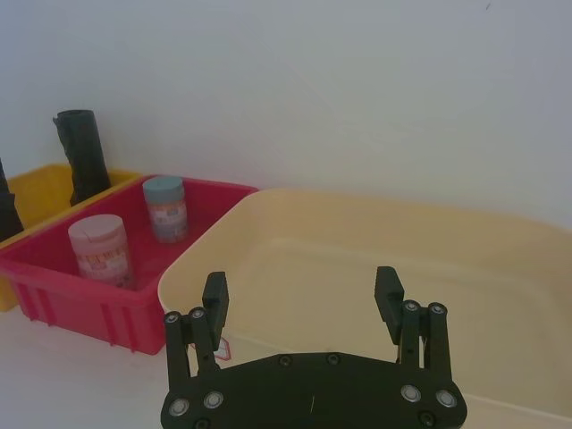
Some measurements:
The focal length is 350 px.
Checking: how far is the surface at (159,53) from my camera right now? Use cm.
44.7
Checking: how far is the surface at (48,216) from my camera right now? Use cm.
55.5
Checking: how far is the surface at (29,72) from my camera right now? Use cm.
52.4
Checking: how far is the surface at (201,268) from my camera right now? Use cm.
33.1
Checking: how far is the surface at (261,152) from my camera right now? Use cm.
46.1
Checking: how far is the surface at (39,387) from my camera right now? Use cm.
28.0
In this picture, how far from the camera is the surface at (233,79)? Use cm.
43.1
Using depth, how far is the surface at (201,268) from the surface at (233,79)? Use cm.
24.0
